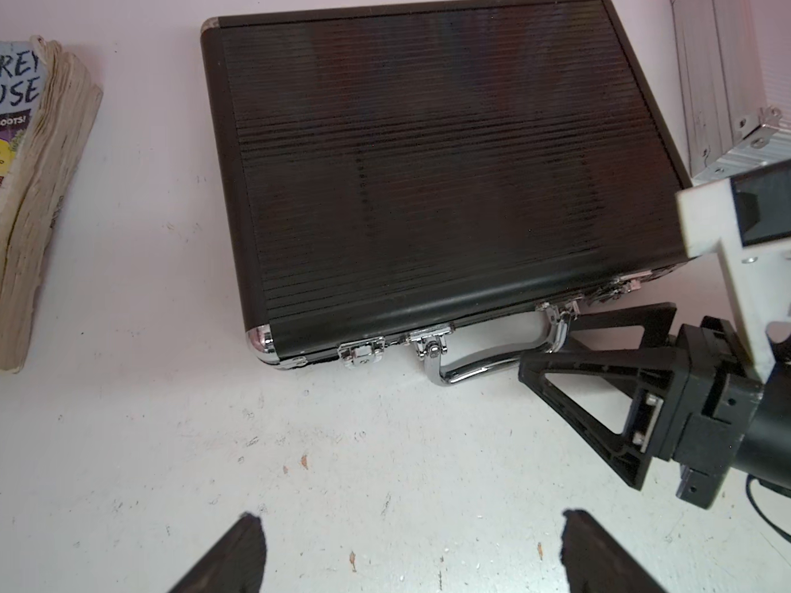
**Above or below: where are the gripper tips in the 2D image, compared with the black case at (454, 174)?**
In the 2D image, the gripper tips are below the black case at (454, 174).

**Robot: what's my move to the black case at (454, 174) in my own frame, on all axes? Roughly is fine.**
1 inch right, 2 inches up and 7 inches forward.

